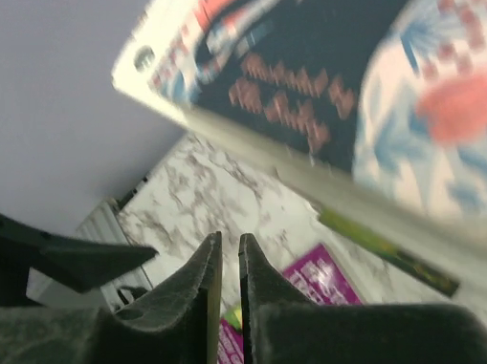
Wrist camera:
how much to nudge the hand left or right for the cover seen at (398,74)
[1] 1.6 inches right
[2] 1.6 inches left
1
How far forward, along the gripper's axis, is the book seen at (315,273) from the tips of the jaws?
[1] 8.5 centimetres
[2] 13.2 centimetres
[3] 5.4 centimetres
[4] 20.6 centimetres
2
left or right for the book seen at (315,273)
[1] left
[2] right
2
